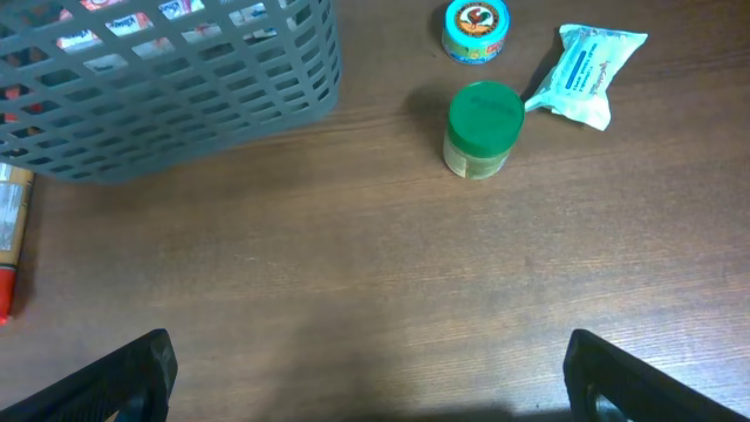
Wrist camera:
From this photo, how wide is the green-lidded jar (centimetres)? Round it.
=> 6
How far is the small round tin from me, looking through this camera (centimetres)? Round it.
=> 43
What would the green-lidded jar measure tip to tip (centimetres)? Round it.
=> 9
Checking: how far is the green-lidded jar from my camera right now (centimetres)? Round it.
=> 34
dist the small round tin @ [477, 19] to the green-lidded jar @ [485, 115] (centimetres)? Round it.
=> 16
